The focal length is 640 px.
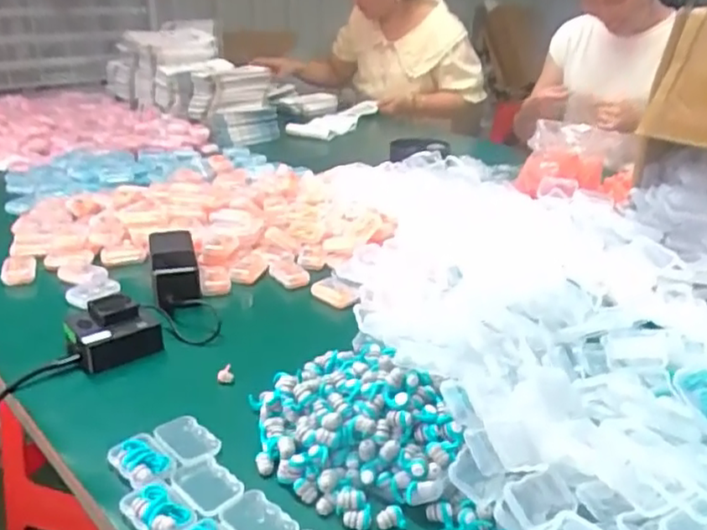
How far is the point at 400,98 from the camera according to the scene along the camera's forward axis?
5.758ft

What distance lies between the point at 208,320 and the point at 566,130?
648mm

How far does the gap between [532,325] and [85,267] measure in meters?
0.56

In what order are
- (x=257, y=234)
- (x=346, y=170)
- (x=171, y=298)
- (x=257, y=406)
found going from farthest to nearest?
(x=346, y=170) > (x=257, y=234) > (x=171, y=298) > (x=257, y=406)

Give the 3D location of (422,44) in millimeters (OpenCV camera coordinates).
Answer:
(167, -537, 1546)

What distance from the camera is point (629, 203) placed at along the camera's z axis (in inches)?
34.07

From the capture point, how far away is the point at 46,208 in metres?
1.03

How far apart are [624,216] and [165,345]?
0.61 m

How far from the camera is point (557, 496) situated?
0.47m

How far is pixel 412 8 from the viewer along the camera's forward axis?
5.575ft

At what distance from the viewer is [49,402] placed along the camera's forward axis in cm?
58.8

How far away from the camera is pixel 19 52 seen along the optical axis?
2035mm

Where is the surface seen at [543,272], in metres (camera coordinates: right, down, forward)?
(0.231, 0.009, 0.768)

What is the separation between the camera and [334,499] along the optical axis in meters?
0.47

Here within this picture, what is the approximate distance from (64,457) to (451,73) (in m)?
1.40

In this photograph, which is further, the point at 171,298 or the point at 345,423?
the point at 171,298

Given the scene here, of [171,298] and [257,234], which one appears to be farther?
[257,234]

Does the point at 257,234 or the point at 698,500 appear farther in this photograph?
the point at 257,234

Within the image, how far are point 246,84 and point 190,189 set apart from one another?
461 millimetres

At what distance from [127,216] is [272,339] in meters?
0.36

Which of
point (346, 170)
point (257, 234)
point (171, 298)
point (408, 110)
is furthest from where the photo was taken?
point (408, 110)

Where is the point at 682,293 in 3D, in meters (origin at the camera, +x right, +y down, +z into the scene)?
(0.382, 0.034, 0.731)

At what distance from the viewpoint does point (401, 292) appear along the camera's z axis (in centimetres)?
70.2
